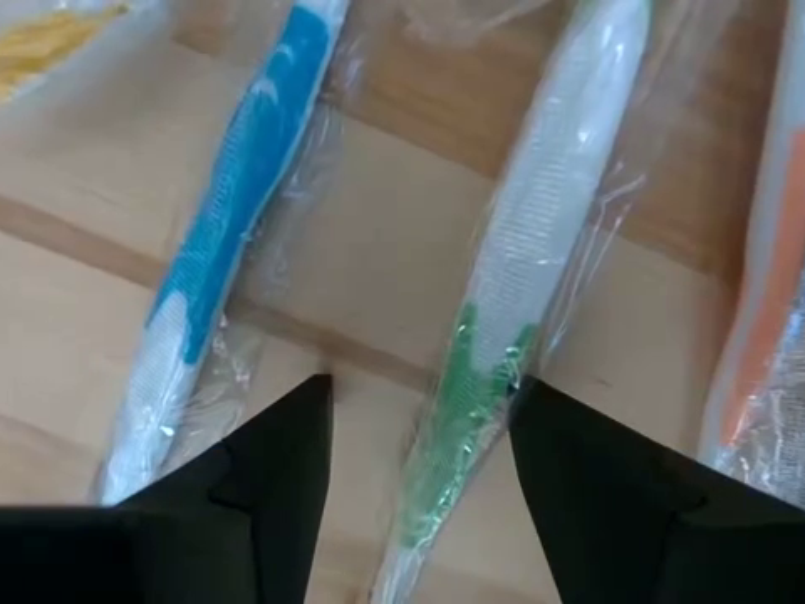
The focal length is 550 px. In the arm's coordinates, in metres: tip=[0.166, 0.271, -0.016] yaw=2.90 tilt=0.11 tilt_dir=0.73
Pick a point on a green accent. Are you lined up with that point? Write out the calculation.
Green accent: at (462, 428)
Where the gripper would land: (424, 397)
Gap right in the picture ≈ 0.007 m
Gap up in the picture ≈ -0.003 m
Picture right, in the arm's axes = (cos(yaw), sin(yaw)) = (cos(2.90), sin(2.90)) = (-0.971, 0.239)
Picture up, in the arm's axes = (-sin(yaw), cos(yaw)) = (-0.239, -0.971)
Move = gap right × picture right + gap up × picture up = 0.007 × (-0.971, 0.239) + (-0.003) × (-0.239, -0.971) = (-0.006, 0.005) m
Target = tip + move = (0.166, 0.271) + (-0.006, 0.005) = (0.160, 0.276) m
Distance to move = √((-0.006)² + 0.005²) = 0.008 m
Lined up (within 0.02 m)? 0.008 < 0.02, so yes
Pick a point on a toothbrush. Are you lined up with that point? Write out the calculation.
Toothbrush: at (267, 124)
Where the gripper would land: (424, 397)
Gap right in the picture ≈ -0.026 m
Gap up in the picture ≈ 0.052 m
Picture right, in the arm's axes = (cos(yaw), sin(yaw)) = (cos(2.90), sin(2.90)) = (-0.971, 0.239)
Picture up, in the arm's axes = (-sin(yaw), cos(yaw)) = (-0.239, -0.971)
Move = gap right × picture right + gap up × picture up = -0.026 × (-0.971, 0.239) + 0.052 × (-0.239, -0.971) = (0.013, -0.057) m
Target = tip + move = (0.166, 0.271) + (0.013, -0.057) = (0.179, 0.214) m
Distance to move = √(0.013² + (-0.057)²) = 0.058 m
Lined up (within 0.02 m)? 0.058 ≥ 0.02, so no
